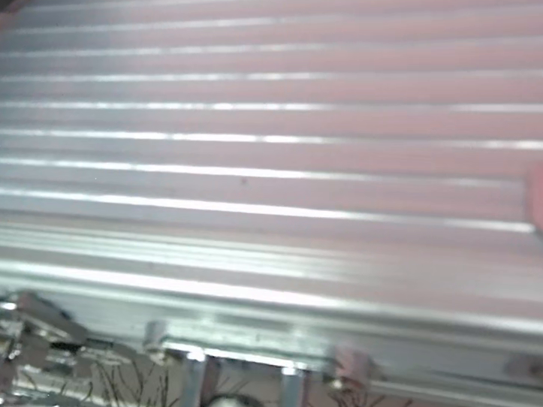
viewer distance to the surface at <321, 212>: 0.07 meters
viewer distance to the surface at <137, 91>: 0.08 meters
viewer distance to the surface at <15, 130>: 0.08 meters
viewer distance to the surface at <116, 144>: 0.08 meters
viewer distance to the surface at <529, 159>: 0.07 meters
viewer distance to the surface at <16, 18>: 0.09 meters
